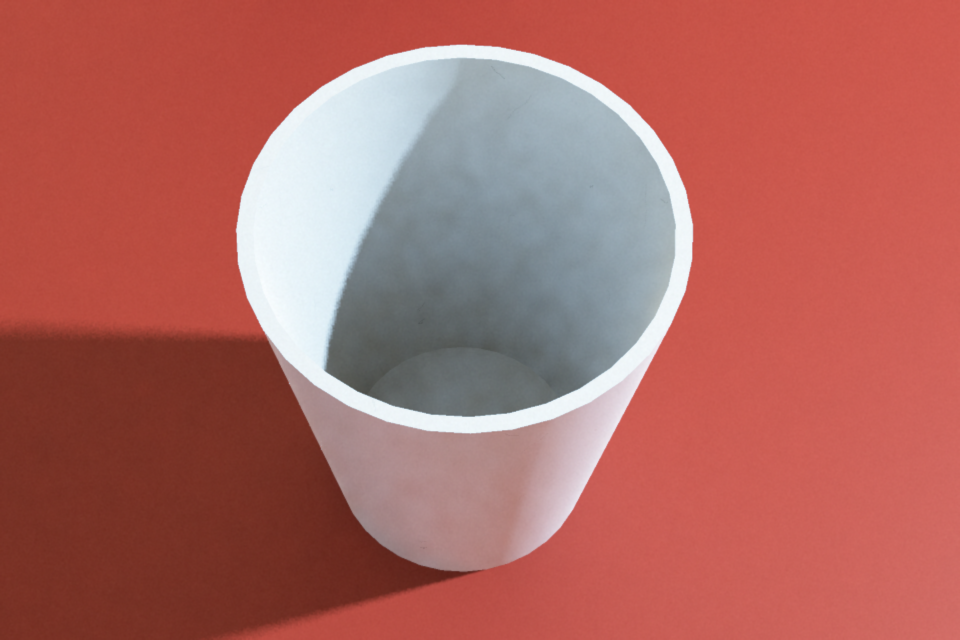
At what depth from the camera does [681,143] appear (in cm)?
43.8

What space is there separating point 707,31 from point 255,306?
0.200 m

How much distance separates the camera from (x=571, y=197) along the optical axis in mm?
348

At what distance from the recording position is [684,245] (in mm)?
307

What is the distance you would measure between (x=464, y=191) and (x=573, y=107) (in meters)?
0.039

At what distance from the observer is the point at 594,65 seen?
0.449 meters

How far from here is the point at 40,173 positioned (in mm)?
430

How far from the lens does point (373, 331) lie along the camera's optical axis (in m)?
0.384

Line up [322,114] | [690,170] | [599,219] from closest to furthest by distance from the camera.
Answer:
[322,114] → [599,219] → [690,170]

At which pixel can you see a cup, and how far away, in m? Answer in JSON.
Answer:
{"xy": [464, 288], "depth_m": 0.385}

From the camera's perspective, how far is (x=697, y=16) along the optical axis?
458 millimetres

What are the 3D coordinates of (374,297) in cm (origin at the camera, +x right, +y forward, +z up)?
(-2.3, 37.6, 0.5)

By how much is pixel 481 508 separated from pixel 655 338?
0.189 ft

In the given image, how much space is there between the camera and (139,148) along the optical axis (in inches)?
17.09

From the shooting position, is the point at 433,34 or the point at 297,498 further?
the point at 433,34

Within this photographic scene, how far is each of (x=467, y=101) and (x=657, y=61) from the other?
0.416 ft

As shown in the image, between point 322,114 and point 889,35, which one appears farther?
point 889,35

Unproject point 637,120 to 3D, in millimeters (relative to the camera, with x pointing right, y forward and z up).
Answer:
(30, 320, 37)
